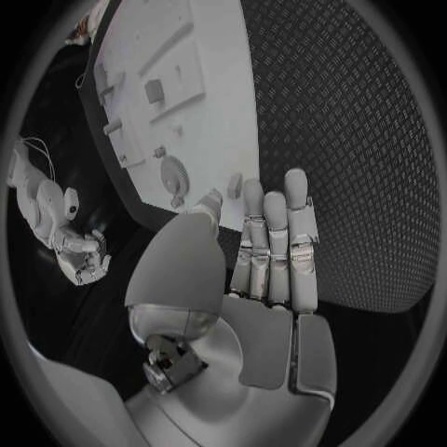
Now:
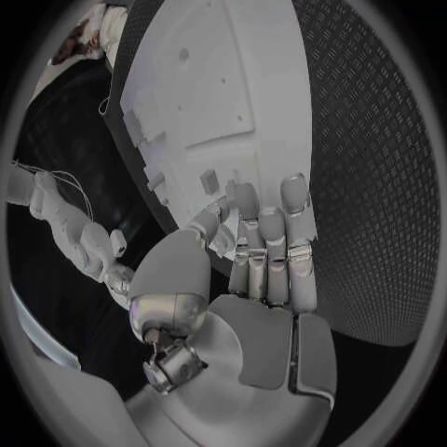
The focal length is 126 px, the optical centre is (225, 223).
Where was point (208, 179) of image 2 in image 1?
[151, 84]
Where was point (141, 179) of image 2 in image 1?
[107, 150]
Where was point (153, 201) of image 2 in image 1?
[118, 174]
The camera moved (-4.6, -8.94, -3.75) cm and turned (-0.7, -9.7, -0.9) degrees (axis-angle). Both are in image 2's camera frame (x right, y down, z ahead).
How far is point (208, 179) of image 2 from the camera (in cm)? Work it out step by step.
In image 1: (151, 84)
Lens distortion: too large to triangulate
Depth by eye ≈ 14.4 cm
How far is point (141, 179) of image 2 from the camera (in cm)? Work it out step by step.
In image 1: (107, 150)
Lens distortion: too large to triangulate
Depth by eye ≈ 41.4 cm
